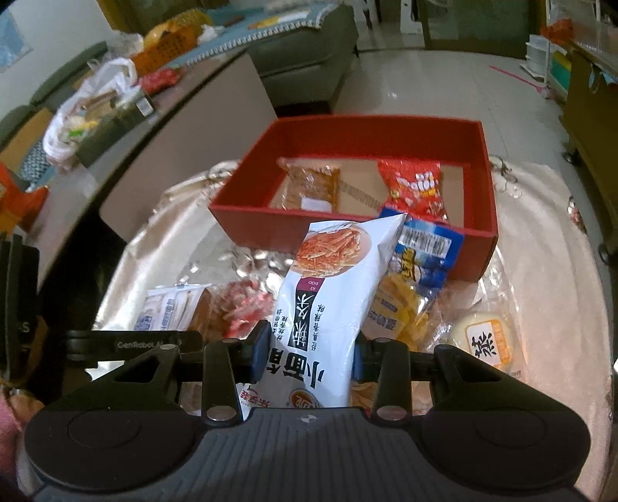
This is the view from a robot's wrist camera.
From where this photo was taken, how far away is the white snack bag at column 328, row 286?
12.3 centimetres
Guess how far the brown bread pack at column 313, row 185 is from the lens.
32.8 centimetres
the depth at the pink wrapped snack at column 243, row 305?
28.8 centimetres
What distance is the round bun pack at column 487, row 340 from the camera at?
16.9 centimetres
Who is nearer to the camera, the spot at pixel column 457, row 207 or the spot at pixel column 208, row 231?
the spot at pixel column 457, row 207
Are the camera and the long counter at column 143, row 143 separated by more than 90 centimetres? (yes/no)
no
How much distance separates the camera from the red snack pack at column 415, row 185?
28.8 centimetres
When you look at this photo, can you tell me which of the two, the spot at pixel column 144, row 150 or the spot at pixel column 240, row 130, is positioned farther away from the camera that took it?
the spot at pixel column 240, row 130
